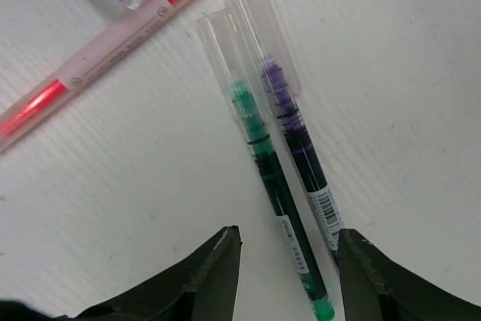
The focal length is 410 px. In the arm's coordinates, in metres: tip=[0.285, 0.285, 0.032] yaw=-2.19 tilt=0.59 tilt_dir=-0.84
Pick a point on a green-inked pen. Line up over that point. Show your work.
Green-inked pen: at (218, 34)
Spot straight below the gripper: (279, 211)
Offset right in the picture ≈ -0.022 m
Offset up in the picture ≈ 0.072 m
Picture right, in the arm's axes = (cos(yaw), sin(yaw)) = (cos(-2.19), sin(-2.19)) = (-0.580, -0.814)
Picture up, in the arm's axes = (-sin(yaw), cos(yaw)) = (0.814, -0.580)
Move = offset right * picture right + offset up * picture up = -0.022 * (-0.580, -0.814) + 0.072 * (0.814, -0.580) = (0.071, -0.024) m
New position = tip + move = (0.285, 0.285) + (0.071, -0.024) = (0.356, 0.261) m
Distance to move = sqrt(0.071^2 + (-0.024)^2) = 0.075 m
Lined up before the move (within 0.02 m)? 0.075 >= 0.02, so no
